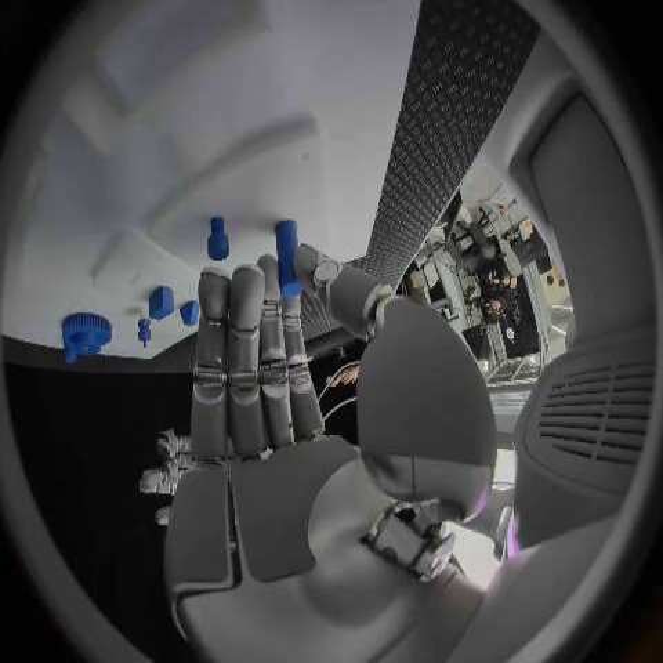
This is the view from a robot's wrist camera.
Find the distance between the small blue cylindrical peg located at [286, 257] and the camera. (in inches)
4.6

Find the distance between the spot at [442, 304] and the camera. (in inches)
44.5

Find the distance between the spot at [410, 228] and the camera. (in inches)
8.3

Find the distance between the spot at [212, 187] and the camera. (in inches)
3.0

Find the distance between the spot at [363, 142] and the camera. (in inches)
3.5

